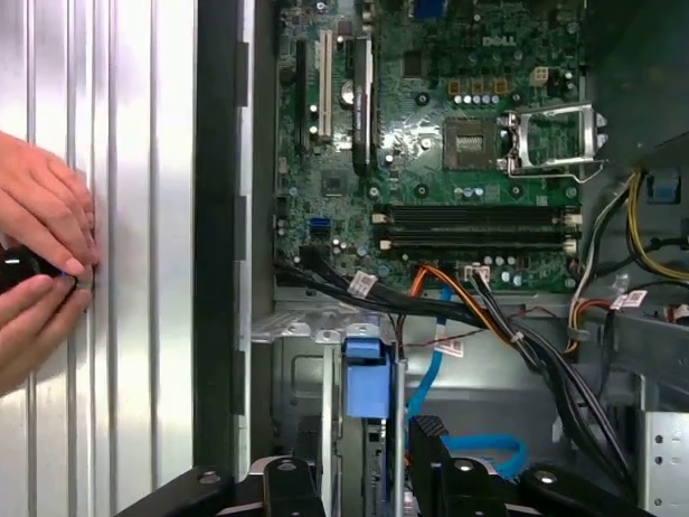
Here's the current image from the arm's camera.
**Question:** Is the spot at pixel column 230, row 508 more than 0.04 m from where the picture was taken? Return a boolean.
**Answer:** True

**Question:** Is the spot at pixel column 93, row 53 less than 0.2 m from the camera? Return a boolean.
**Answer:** False

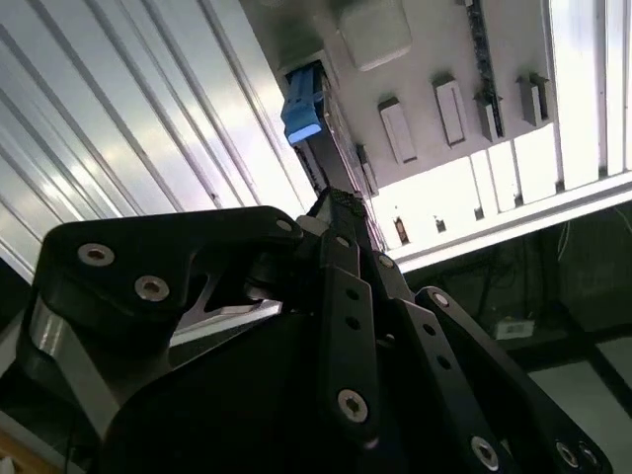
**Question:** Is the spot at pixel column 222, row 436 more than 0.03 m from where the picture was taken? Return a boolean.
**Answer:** True

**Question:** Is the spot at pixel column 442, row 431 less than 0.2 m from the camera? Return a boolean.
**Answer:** True

